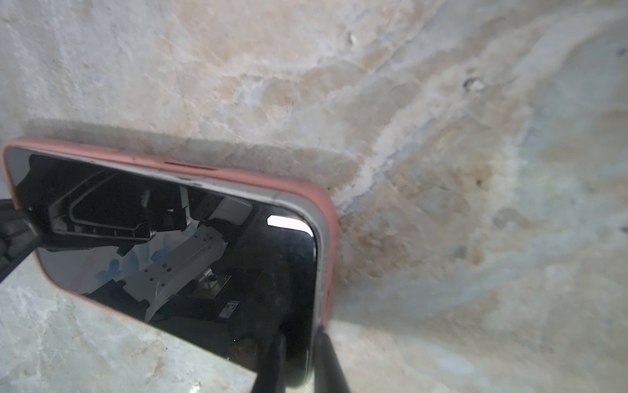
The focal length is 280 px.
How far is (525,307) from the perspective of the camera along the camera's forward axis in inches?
3.44

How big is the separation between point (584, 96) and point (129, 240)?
0.150m

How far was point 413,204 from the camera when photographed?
0.086m

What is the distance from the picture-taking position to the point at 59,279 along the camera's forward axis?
0.124m

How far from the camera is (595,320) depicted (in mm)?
83

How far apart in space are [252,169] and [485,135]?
0.071m

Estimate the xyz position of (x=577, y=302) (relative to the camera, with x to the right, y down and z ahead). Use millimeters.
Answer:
(75, 28, 83)

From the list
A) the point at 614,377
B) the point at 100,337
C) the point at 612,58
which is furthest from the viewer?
the point at 100,337

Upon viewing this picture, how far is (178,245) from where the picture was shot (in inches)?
4.01

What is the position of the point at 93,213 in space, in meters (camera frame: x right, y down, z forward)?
(-0.091, 0.006, 0.108)

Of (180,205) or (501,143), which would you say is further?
(180,205)

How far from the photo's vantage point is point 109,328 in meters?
0.153

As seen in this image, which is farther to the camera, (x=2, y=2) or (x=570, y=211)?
(x=2, y=2)

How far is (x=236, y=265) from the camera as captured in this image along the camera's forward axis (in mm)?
96

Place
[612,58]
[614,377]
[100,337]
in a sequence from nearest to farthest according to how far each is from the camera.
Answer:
[612,58], [614,377], [100,337]

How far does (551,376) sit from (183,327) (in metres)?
0.133

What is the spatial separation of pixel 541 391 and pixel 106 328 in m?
0.205

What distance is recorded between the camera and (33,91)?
111 millimetres

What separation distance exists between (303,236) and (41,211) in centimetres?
12.0

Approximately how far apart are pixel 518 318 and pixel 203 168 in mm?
111

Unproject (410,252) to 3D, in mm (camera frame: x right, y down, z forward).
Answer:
(31, 17, 91)

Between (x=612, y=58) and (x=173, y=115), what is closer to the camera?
(x=612, y=58)

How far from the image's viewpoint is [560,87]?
68 millimetres
